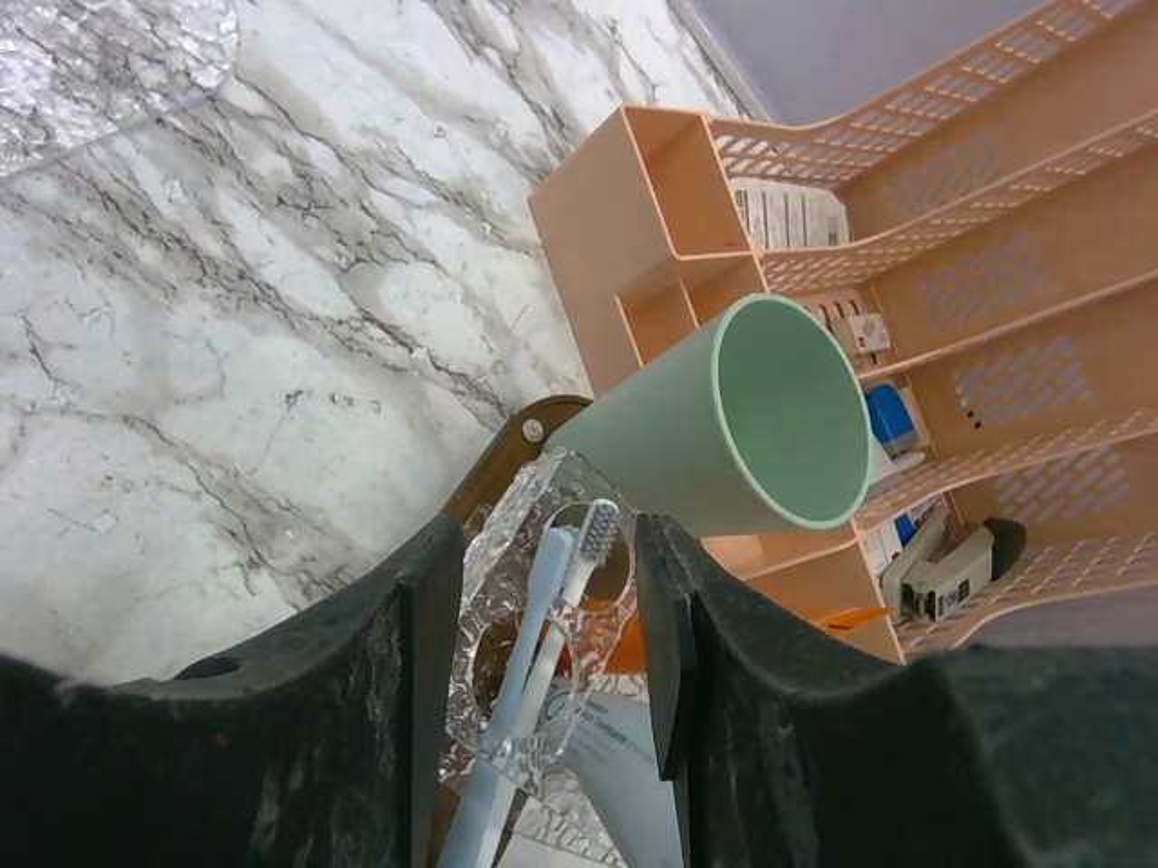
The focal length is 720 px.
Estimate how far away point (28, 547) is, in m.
0.237
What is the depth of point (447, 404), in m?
0.346
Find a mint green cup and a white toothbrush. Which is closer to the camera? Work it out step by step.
Mint green cup: at (773, 415), depth: about 30.1 cm
White toothbrush: at (556, 547), depth: about 21.5 cm
Depths: 21.5 < 30.1
Closer to the camera: white toothbrush
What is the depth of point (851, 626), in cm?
19.8
